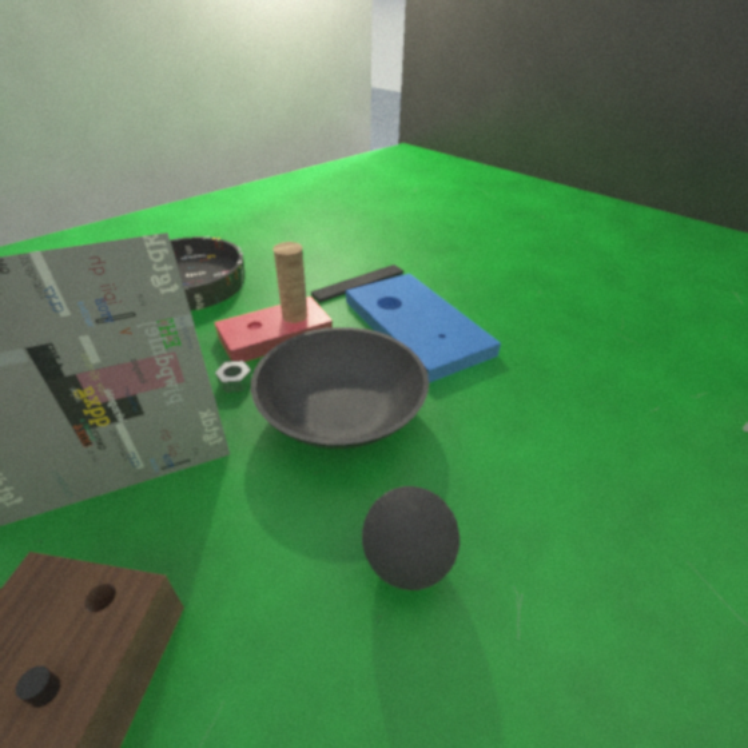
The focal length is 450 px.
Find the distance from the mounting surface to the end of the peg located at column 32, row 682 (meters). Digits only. 0.009
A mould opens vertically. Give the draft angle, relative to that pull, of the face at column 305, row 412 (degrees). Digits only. 88
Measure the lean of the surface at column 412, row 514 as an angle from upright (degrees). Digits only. 82
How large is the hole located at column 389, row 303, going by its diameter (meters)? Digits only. 0.021
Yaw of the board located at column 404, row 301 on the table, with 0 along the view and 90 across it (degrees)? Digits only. 31
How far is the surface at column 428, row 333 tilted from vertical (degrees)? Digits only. 90
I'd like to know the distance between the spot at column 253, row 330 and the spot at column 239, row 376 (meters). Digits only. 0.048
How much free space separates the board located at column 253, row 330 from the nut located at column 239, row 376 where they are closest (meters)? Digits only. 0.010
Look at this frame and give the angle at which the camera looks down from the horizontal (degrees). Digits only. 40
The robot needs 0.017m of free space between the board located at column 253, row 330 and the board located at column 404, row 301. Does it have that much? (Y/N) Y.
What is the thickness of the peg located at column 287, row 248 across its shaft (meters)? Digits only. 0.020
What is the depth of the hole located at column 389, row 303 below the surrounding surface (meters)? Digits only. 0.009
